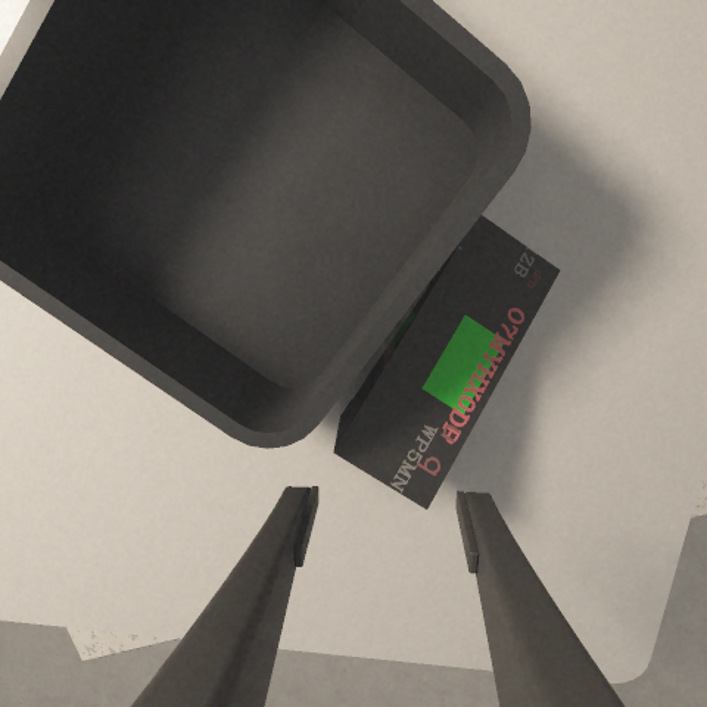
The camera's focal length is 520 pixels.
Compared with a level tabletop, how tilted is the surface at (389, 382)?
Approx. 21 degrees.
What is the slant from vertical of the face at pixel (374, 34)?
Approx. 0 degrees.
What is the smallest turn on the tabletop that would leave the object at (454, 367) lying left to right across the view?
Approx. 57 degrees.
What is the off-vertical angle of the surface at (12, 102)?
Approx. 0 degrees.
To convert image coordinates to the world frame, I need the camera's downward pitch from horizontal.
Approx. 77 degrees.
